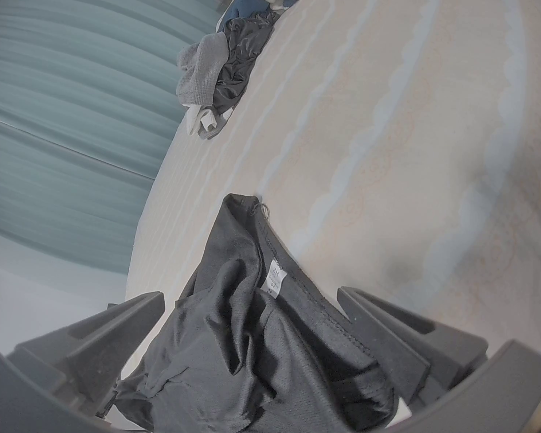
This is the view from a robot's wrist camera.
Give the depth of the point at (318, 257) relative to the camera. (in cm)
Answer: 12.4cm
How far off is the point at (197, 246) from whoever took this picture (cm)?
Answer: 27.7cm
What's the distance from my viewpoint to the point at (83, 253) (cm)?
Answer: 162.9cm
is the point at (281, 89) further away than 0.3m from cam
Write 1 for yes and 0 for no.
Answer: 0
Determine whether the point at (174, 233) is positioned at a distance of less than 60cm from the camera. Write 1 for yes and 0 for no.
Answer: 1
